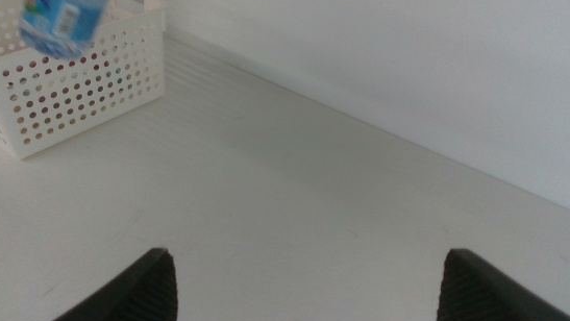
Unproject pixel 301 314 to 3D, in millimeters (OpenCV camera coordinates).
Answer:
(15, 143, 439)

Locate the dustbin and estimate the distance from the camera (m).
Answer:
(57, 91), 0.576 m

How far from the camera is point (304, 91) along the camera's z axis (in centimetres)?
76.2

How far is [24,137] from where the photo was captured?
0.569m

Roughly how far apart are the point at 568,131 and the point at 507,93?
0.252 ft

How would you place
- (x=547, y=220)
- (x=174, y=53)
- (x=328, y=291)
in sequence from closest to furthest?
(x=328, y=291) < (x=547, y=220) < (x=174, y=53)

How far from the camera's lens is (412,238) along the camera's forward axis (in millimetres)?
526

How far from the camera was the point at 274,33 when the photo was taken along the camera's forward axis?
74.1 centimetres

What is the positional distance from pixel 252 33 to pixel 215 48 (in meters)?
0.107

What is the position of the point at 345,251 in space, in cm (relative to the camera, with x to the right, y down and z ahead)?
(6.4, 9.7, 50.3)

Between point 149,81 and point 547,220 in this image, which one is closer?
point 547,220

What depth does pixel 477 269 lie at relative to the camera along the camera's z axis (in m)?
0.102

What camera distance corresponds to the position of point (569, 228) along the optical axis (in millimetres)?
555

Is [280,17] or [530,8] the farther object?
[280,17]

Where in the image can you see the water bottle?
(63, 14)

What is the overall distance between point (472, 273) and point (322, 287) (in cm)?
37.7

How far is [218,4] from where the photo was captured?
786 mm

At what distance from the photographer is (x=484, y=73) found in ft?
1.847

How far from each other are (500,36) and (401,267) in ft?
0.914
